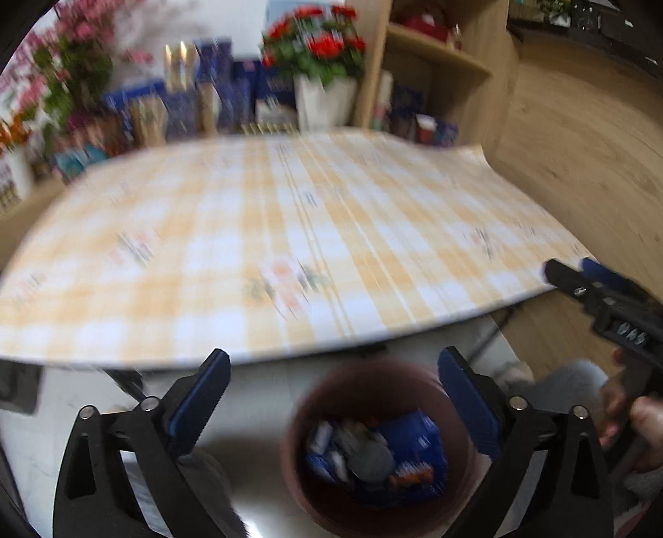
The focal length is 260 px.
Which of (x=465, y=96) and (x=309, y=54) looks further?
(x=465, y=96)

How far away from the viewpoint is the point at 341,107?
1.986ft

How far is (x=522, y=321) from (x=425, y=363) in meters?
0.402

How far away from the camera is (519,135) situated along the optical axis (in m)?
0.635

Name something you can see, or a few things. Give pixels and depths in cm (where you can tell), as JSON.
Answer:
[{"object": "trash", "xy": [377, 455], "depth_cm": 30.9}, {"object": "bin", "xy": [453, 421]}]

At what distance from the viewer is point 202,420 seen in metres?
0.077

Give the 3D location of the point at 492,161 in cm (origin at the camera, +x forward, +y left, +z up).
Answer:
(78.3, -60.3, 40.8)

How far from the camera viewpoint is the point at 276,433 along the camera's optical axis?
525 millimetres

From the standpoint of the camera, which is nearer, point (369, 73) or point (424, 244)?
point (424, 244)

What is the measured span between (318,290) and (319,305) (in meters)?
0.016

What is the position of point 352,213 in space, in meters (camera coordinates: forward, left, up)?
(0.320, -0.026, 0.070)

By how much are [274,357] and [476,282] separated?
220 mm

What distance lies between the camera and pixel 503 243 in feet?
1.084

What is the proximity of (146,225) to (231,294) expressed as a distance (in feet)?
0.569

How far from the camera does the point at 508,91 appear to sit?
585 mm

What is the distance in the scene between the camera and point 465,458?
24.7 centimetres

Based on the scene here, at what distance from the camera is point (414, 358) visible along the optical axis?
0.724 meters

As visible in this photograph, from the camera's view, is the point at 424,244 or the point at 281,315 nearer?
the point at 281,315
